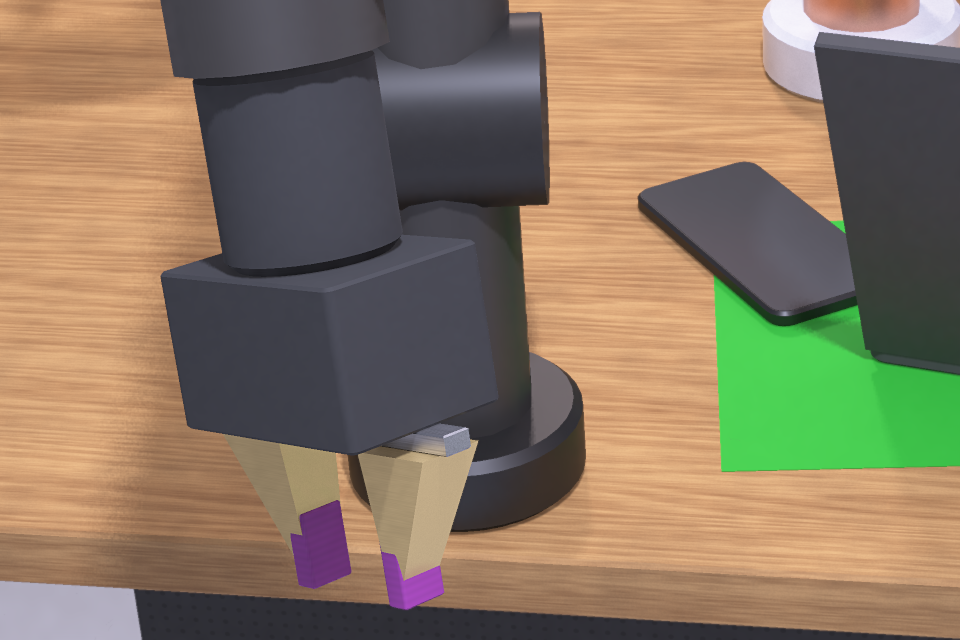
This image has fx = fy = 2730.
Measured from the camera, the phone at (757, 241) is 4.4 ft away.
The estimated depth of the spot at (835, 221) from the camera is 4.5 ft.
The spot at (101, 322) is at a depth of 4.3 ft.
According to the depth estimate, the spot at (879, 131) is 3.6 ft from the camera.
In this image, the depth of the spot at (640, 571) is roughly 3.7 ft.
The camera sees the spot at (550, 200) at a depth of 4.6 ft.
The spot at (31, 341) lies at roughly 4.3 ft from the camera.
